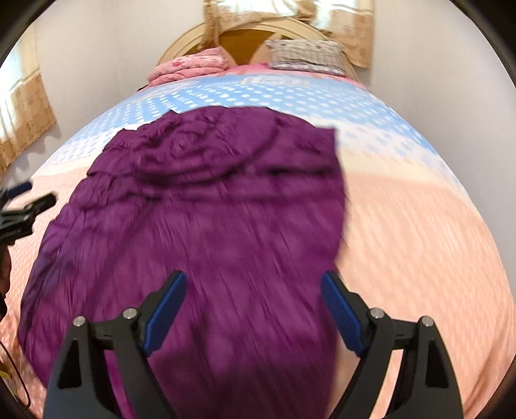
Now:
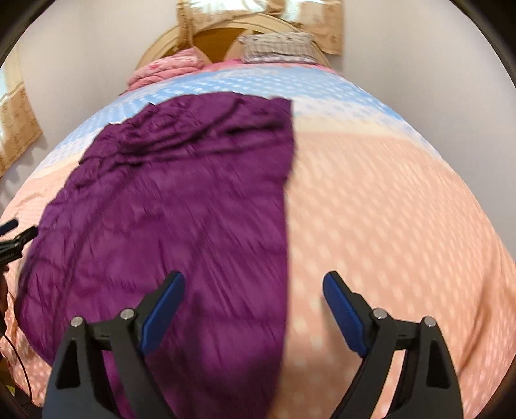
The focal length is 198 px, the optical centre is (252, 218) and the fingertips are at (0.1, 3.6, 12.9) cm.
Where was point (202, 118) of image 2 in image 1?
[236, 144]
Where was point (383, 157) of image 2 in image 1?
[429, 214]
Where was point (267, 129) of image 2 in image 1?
[318, 174]
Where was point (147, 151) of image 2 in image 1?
[168, 183]
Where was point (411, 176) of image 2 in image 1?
[452, 241]
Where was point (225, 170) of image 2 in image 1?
[269, 230]
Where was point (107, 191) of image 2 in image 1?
[118, 231]
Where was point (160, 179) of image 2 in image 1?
[185, 229]
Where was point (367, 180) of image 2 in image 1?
[416, 251]
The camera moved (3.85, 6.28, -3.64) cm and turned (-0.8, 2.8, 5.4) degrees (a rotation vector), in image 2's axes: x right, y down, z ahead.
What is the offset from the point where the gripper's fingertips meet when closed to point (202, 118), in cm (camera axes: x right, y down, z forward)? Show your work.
Match in image 1: (236, 144)
Lens distortion: too large to triangulate
Estimated depth ≈ 28.8 cm
Right of the camera ≈ -8.2 cm
Down from the camera ≈ -16.4 cm
From the fingertips = (right, down, depth) - fingertips = (-8.2, -16.4, 28.8) - (0.1, 3.6, 12.9) = (-8.3, -20.0, 15.9) cm
Between the fingers? no
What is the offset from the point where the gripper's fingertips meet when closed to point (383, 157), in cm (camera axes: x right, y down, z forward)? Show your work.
Match in image 1: (429, 214)
Lens distortion: too large to triangulate
Estimated depth ≈ 24.3 cm
Right of the camera ≈ 20.1 cm
Down from the camera ≈ -9.3 cm
From the fingertips = (right, down, depth) - fingertips = (20.1, -9.3, 24.3) - (0.1, 3.6, 12.9) = (20.0, -12.9, 11.4) cm
Between the fingers? no
